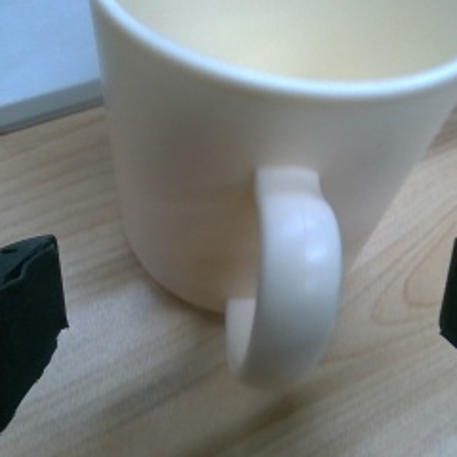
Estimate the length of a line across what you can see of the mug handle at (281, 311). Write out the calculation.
Physical size ≈ 4.1 cm
Opposite edges: (264, 387), (312, 174)
Apparent size = √((312 - 264)² + (387 - 174)²) = 218 px
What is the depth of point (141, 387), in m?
0.12
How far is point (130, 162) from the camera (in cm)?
9.5
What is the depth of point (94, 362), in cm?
12.6
